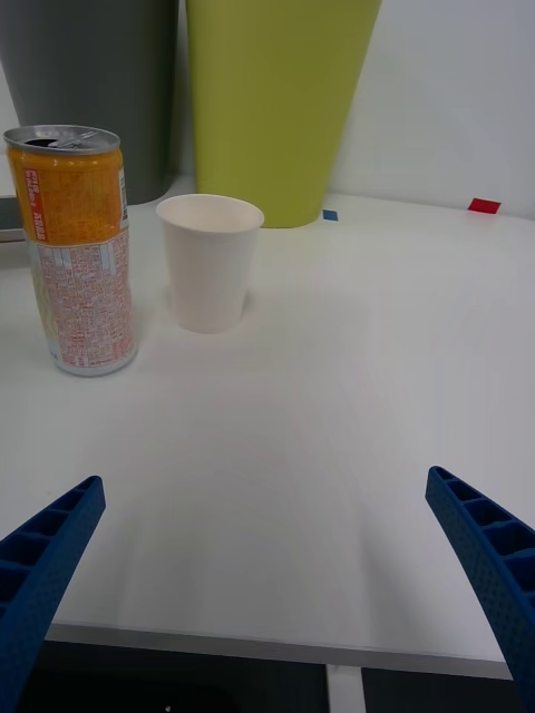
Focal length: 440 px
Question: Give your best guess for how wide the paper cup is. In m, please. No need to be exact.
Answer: 0.06

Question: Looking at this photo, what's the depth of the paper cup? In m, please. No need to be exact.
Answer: 0.28

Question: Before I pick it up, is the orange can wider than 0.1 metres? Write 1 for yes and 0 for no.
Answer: 0

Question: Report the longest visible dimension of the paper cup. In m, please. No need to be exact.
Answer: 0.10

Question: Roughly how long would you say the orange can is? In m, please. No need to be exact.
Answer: 0.14

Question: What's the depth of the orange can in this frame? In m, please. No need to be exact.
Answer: 0.22

